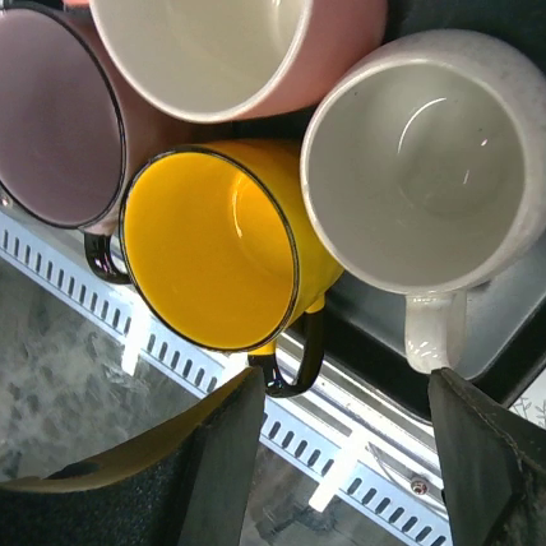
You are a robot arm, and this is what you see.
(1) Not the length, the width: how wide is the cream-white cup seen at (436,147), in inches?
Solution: 3.2 inches
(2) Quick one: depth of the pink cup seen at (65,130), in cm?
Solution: 22.7 centimeters
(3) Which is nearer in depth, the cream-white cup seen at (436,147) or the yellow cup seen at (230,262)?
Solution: the cream-white cup
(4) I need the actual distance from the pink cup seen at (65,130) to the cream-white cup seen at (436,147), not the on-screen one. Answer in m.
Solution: 0.171 meters
